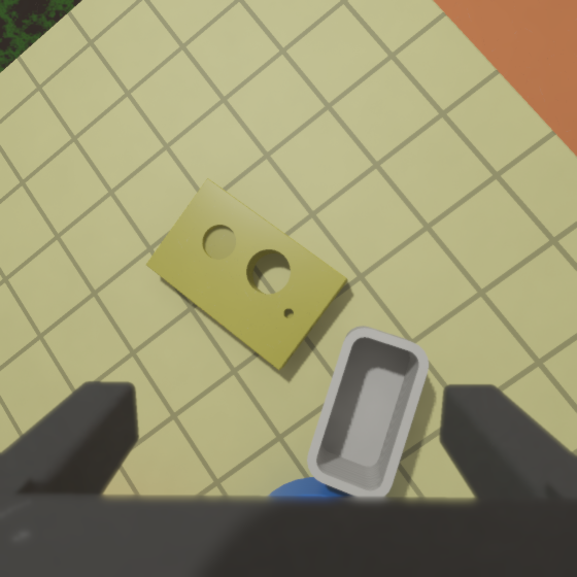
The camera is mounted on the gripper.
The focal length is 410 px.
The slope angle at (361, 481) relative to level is 90°.
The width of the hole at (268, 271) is 3 centimeters.
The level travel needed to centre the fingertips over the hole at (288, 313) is 3 centimeters.
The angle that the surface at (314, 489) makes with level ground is 89°.
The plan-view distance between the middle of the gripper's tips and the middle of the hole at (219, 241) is 9 centimeters.
